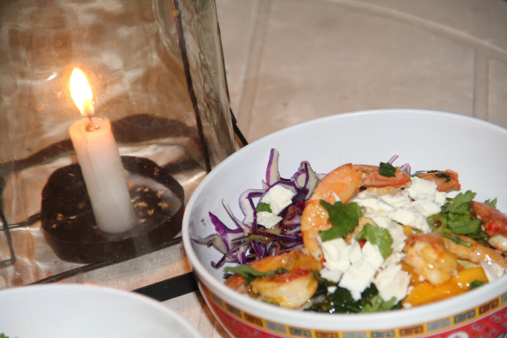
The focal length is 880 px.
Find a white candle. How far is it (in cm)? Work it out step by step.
Location: (100, 163)
Endpoints: (75, 70), (119, 232)
Span in the image = sqrt((119 - 75)^2 + (232 - 70)^2) = 168 px
Real span: about 8.8 cm
Depth = focal length * real span / span in the image = 880 * 8.8 / 168 = 46.1 cm
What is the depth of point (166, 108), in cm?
48.6
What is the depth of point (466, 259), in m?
0.39
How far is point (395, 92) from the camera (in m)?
0.60
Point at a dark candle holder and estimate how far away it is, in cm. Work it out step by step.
Location: (82, 224)
Endpoints: (42, 224), (182, 203)
Span in the image = sqrt((182 - 42)^2 + (224 - 203)^2) = 142 px
Real span: about 7.7 cm
Depth = focal length * real span / span in the image = 880 * 7.7 / 142 = 47.7 cm
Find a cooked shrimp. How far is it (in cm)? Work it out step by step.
Location: (341, 193)
Endpoints: (301, 229), (397, 169)
Span in the image = sqrt((397 - 301)^2 + (229 - 169)^2) = 113 px
Real span: about 5.5 cm
Depth = focal length * real span / span in the image = 880 * 5.5 / 113 = 42.8 cm
